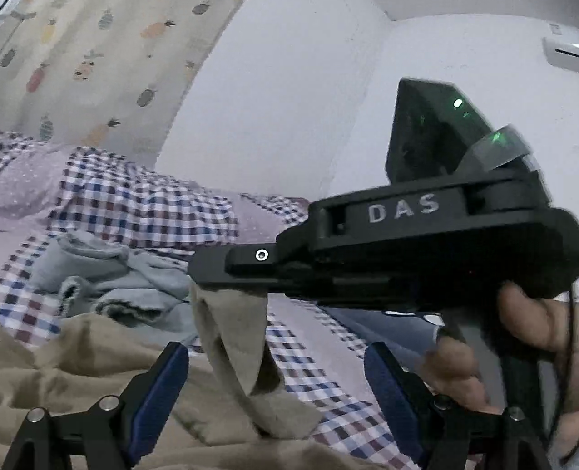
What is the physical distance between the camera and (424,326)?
0.80 meters

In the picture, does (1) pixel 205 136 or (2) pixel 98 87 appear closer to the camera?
(2) pixel 98 87

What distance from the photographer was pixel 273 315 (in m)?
0.76

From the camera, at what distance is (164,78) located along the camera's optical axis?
1076mm

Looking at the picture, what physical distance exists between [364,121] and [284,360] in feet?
5.49

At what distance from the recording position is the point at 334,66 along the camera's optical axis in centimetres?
159.2

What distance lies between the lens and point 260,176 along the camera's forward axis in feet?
4.99

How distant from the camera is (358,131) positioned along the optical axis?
175.9 centimetres

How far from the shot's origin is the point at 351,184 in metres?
1.70

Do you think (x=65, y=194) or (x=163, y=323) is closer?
(x=163, y=323)

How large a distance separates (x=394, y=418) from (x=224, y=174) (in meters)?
1.42

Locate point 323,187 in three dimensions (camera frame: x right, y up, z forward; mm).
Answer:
(221, 310, 1797)

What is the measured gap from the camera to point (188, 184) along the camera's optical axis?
1056 millimetres

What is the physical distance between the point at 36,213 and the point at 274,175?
4.017 ft

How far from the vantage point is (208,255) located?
0.482ft

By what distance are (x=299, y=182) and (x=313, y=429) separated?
58.14 inches

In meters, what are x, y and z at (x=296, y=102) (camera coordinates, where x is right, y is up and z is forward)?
(0.048, 0.780, 1.517)

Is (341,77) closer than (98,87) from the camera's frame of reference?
No

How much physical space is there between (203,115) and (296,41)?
2.517ft

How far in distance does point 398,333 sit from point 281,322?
399 mm

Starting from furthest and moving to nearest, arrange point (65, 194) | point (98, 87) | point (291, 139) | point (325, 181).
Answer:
point (325, 181)
point (291, 139)
point (98, 87)
point (65, 194)

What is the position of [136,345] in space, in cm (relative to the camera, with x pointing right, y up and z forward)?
(-19.4, -13.5, 29.6)

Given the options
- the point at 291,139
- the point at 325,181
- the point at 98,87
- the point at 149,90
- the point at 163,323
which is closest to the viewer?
the point at 163,323
